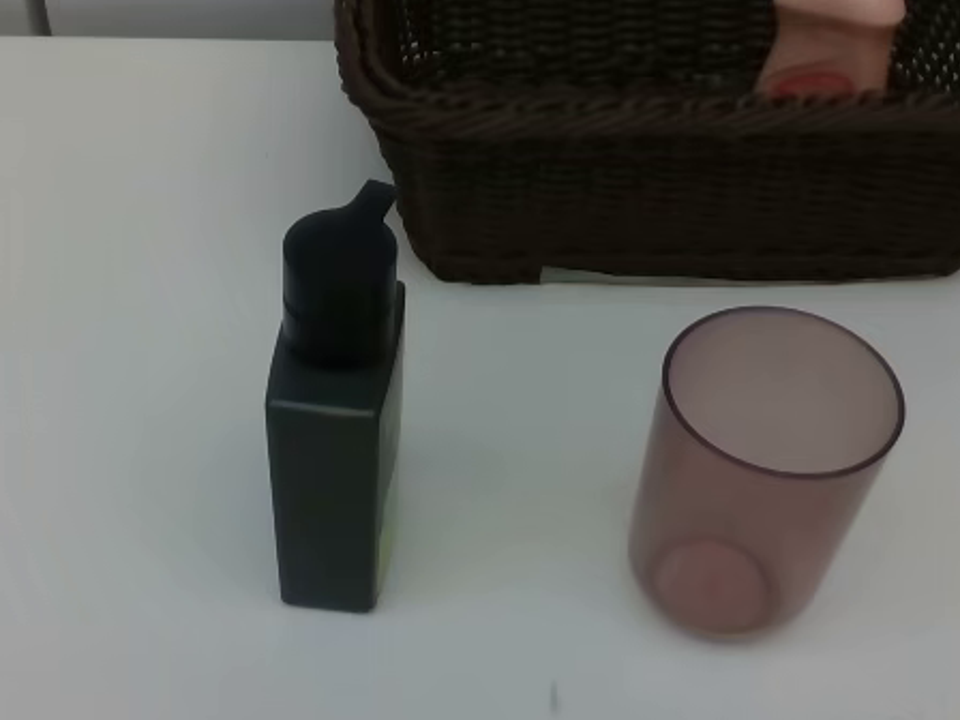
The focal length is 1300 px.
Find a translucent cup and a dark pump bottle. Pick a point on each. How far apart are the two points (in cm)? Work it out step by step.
Translucent cup: at (763, 474), depth: about 35.9 cm
Dark pump bottle: at (335, 457), depth: about 37.7 cm
Gap in the image plane: about 11.9 cm
Depth gap = 37.7 - 35.9 = 1.8 cm
Total distance = sqrt(gap in the image plane^2 + depth gap^2) = sqrt(11.9^2 + 1.8^2) = 12.0 cm
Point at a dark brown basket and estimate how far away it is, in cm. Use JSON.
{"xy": [680, 176], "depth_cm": 49.3}
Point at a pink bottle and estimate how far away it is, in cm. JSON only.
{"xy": [832, 24], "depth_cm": 50.5}
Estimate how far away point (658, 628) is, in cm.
44.0
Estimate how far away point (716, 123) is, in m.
0.461
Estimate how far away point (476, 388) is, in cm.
51.1
